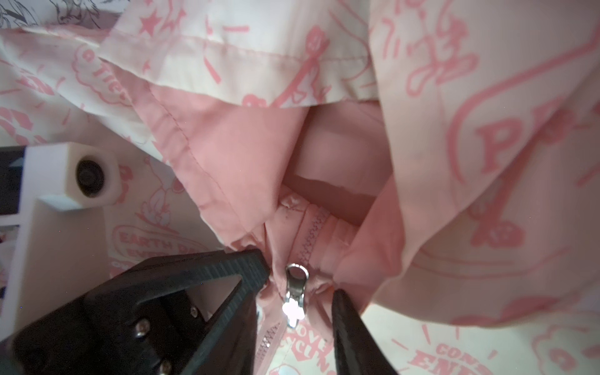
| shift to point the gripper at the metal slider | Right 0.000 meters, then up 0.002 meters |
